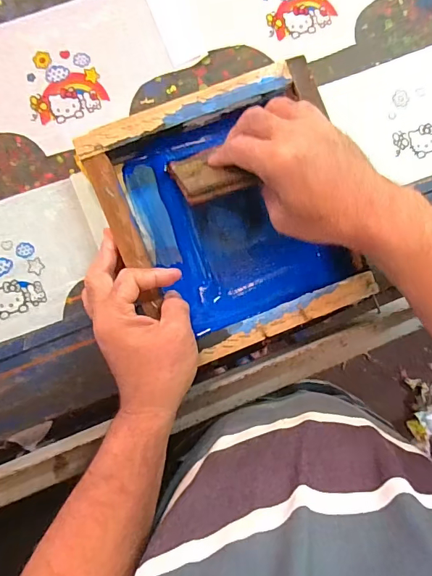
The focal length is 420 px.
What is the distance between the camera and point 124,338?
0.35 metres

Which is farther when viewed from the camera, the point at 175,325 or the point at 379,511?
the point at 175,325

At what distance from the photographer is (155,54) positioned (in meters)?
0.46

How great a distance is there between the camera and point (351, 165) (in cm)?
33.2

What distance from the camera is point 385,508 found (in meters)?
0.28

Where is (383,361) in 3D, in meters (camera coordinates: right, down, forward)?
(0.535, 0.235, 1.341)

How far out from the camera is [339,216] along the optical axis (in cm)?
32.8

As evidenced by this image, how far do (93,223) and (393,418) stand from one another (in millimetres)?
1233

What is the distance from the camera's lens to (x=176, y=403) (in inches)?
14.33

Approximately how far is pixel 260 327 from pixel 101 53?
1.107 ft

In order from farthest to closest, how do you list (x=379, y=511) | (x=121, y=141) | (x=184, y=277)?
(x=184, y=277), (x=121, y=141), (x=379, y=511)

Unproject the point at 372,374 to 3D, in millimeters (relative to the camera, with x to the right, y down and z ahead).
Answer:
(501, 277, 1342)

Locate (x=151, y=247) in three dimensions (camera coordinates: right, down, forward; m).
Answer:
(-0.068, -0.042, 0.444)

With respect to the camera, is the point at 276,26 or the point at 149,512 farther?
the point at 276,26

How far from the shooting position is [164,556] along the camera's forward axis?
0.31m

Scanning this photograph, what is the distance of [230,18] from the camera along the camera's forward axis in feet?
1.51

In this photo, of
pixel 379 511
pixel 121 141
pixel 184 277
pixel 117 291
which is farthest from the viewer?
pixel 184 277

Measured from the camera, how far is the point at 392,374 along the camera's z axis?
52.57 inches

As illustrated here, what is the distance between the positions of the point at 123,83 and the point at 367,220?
303 mm

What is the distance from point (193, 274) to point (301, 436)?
0.633ft

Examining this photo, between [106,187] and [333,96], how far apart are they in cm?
27.4

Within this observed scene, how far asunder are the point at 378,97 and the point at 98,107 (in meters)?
0.31

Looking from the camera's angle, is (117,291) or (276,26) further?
(276,26)
